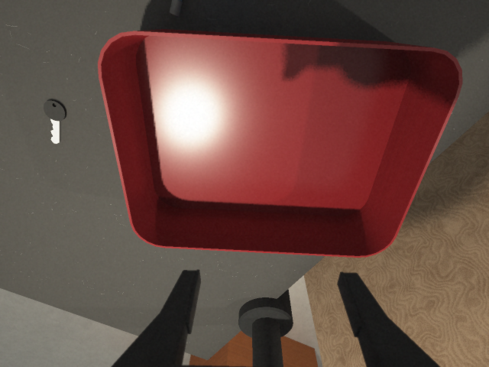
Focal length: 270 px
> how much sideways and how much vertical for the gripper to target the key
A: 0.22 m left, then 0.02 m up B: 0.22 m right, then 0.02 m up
A
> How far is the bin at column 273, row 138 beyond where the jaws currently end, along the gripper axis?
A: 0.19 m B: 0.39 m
A
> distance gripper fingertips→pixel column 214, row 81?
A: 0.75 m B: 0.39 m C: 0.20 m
C
